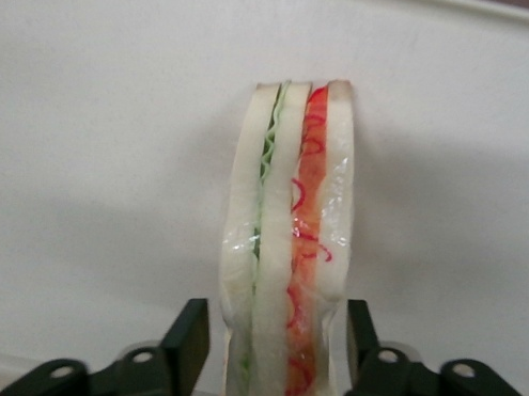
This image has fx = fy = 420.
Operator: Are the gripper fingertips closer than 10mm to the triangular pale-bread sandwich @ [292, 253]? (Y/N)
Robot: N
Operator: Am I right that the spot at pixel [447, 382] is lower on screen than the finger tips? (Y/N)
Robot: Y
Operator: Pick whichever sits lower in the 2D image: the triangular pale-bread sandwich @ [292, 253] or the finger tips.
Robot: the finger tips
